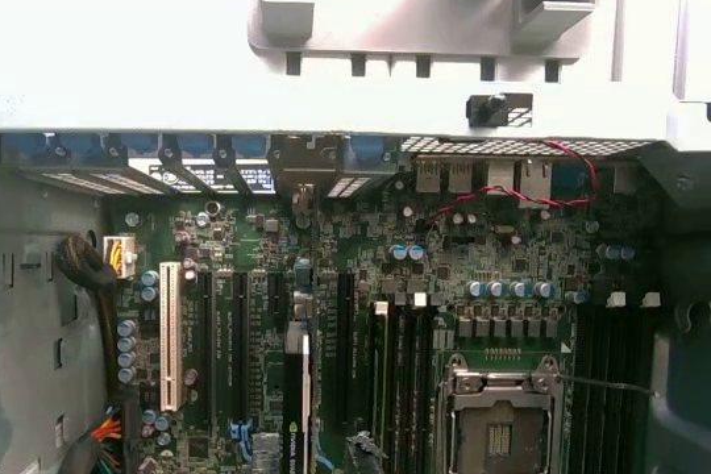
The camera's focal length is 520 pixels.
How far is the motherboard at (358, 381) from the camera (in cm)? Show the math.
Physical span ≈ 27.3 cm
Endpoints: (142, 405), (595, 356)
Span in pixels = √((595 − 142)² + (405 − 356)²) = 456 px
Depth = focal length × physical span ÷ span in pixels = 520 × 27.3 ÷ 456 = 31.1 cm
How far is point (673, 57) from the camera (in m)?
0.318
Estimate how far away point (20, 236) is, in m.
0.213
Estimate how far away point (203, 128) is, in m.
0.153
